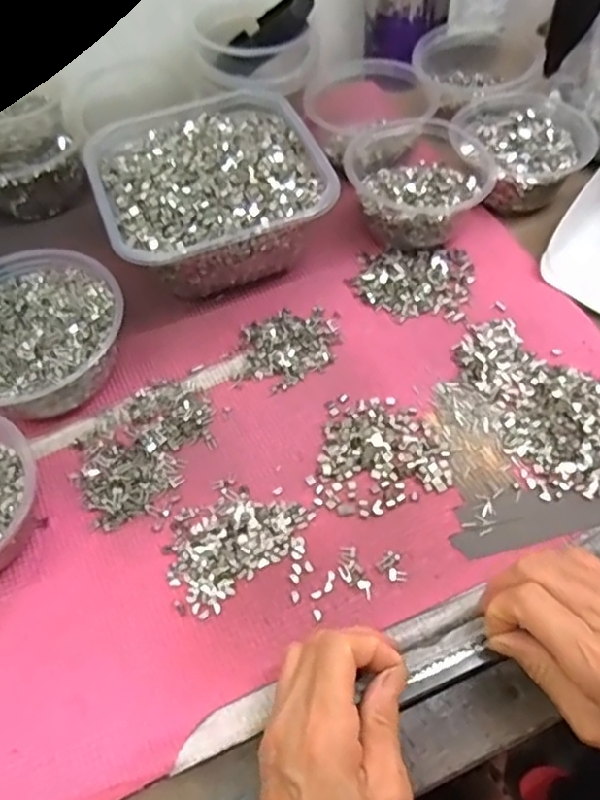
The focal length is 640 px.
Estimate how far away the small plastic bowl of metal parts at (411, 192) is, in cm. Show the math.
Endpoints: (345, 174), (497, 174)
Physical size ≈ 12.7 cm
Apparent size = 497 - 345 = 152 px
Depth = focal length × physical size / apparent size = 640 × 12.7 / 152 = 53.5 cm
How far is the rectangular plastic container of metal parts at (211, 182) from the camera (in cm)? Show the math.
Endpoints: (104, 227), (328, 160)
Physical size ≈ 19.2 cm
Apparent size = √((328 - 104)² + (227 - 160)²) = 234 px
Depth = focal length × physical size / apparent size = 640 × 19.2 / 234 = 52.5 cm
